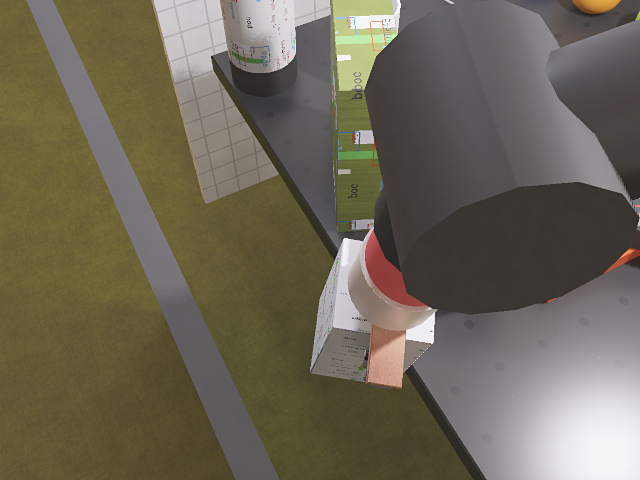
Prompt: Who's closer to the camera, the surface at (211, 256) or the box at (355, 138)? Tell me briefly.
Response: It's the box at (355, 138).

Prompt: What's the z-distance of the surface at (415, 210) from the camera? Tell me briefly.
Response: Close to 24.6 centimeters.

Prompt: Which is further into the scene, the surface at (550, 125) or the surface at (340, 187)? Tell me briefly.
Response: It's the surface at (340, 187).

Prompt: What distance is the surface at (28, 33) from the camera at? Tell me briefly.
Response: I'd estimate 190.7 centimeters.

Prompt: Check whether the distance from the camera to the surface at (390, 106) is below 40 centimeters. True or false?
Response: True

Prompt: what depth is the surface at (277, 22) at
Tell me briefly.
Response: Close to 78.2 centimeters.

